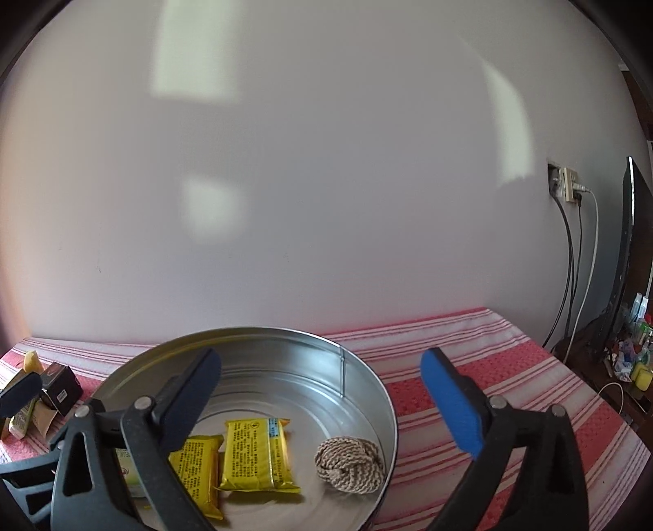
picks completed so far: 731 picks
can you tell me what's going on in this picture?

gripper jaws with blue pads reach over a table with a red and white striped cloth, where a big round metal pan holds yellow packets and a knotted bundle of rope, with a plain wall behind.

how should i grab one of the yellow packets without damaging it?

pinch it gently by its crimped edge so you don't squash or burst what's inside.

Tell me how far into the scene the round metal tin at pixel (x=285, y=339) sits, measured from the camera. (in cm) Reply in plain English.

Measured from the camera, the round metal tin at pixel (x=285, y=339) is 25.6 cm away.

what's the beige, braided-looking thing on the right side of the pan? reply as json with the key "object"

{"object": "bundle of rope"}

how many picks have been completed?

731 picks

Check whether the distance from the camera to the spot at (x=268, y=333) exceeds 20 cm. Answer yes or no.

Yes

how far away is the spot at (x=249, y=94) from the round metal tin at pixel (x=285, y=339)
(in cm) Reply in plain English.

The real-world distance between the round metal tin at pixel (x=285, y=339) and the spot at (x=249, y=94) is approximately 31.4 cm.

